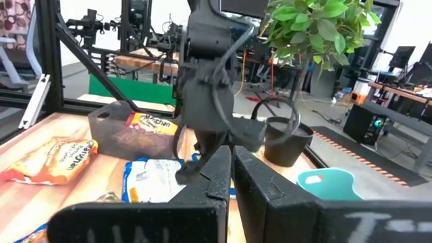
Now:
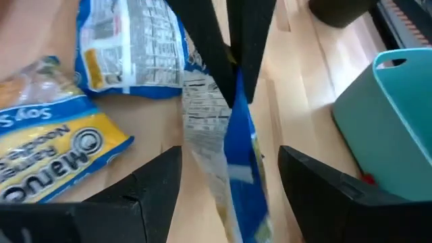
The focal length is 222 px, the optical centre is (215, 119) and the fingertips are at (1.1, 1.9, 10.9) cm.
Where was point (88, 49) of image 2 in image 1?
[131, 187]
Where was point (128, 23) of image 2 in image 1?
[155, 172]
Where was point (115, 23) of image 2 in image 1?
[147, 173]
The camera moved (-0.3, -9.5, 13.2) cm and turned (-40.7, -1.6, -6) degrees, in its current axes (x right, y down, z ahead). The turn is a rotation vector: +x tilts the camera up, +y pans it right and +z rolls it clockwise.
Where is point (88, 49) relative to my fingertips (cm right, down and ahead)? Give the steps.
Match in image 1: (131, 187)
Lens distortion: small
Corrected for the turn = (131, 187) rotated by (40.7, 1.6, 6) degrees = (136, 12)
Disparity in x = 136 − 88 = 48 px
Pixels from centre = 136 − 215 = -79 px
Depth = (focal length × move right − pixels from centre × move ahead) / disparity = (222 × (-0.3) − (-79) × 13.2) / 48 = (-66.6 − (-1042.8)) / 48 = 976.2 / 48 = 20.3 cm
Right of the camera = (x − centre x) × depth / focal length = (88 − 215) × 20.3 / 222 = -11.6 cm
Down from the camera = (y − centre y) × depth / focal length = (49 − 119) × 20.3 / 222 = -6.4 cm
From the fingertips = (right, down, depth) − fingertips = (-11.6, -6.4, 20.3) − (1.1, 1.9, 10.9) = (-12.7, -8.3, 9.4) cm
If I closed now, would that point be between the fingertips? no
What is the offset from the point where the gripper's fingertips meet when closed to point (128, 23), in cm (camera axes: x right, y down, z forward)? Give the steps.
Match in image 1: (155, 172)
Lens distortion: small
Corrected for the turn = (155, 172) rotated by (40.7, 1.6, 6) degrees = (159, -2)
Disparity in x = 159 − 128 = 31 px
Pixels from centre = 159 − 215 = -56 px
Depth = (focal length × move right − pixels from centre × move ahead) / disparity = (222 × (-0.3) − (-56) × 13.2) / 31 = (-66.6 − (-739.2)) / 31 = 672.6 / 31 = 21.7 cm
Right of the camera ≈ -8.6 cm
Down from the camera ≈ -9.5 cm
From the fingertips = (right, down, depth) − fingertips = (-8.6, -9.5, 21.7) − (1.1, 1.9, 10.9) = (-9.7, -11.4, 10.8) cm
If I closed now, would that point be between the fingertips? no
